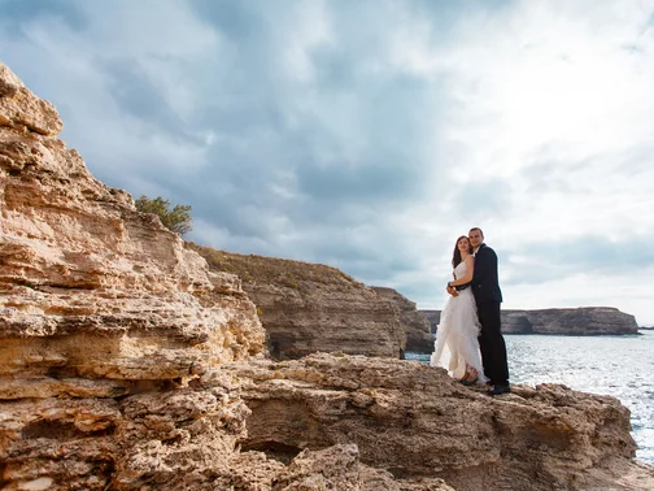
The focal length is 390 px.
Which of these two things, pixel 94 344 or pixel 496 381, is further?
pixel 496 381

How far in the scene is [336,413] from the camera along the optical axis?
6.09 metres

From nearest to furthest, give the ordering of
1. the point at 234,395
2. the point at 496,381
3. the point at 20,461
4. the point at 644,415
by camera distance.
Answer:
the point at 20,461
the point at 234,395
the point at 496,381
the point at 644,415

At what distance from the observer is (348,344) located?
119 ft

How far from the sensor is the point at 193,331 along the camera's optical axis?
5.56m

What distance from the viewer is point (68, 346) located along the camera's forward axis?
15.7 feet

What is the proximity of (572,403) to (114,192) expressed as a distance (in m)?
9.15

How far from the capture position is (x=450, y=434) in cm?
584

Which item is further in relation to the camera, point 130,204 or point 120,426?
point 130,204

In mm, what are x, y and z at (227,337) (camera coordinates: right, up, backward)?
(-2153, -2014, -8766)

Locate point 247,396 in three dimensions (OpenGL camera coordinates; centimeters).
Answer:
(-122, -234, -616)

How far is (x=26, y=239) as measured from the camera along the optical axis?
17.7ft

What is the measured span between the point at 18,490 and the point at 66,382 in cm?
105

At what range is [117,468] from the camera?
432cm

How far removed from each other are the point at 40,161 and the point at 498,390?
26.5ft

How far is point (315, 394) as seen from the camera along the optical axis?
615cm

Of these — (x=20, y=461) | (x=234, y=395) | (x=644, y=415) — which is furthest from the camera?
(x=644, y=415)

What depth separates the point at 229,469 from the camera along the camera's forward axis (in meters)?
4.24

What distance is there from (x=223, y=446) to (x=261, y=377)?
1914mm

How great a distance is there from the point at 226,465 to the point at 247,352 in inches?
250

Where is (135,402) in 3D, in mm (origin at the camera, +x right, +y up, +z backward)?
(-2240, -1846, -4765)

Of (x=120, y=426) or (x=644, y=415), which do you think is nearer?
(x=120, y=426)

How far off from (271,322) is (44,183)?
28.5 m
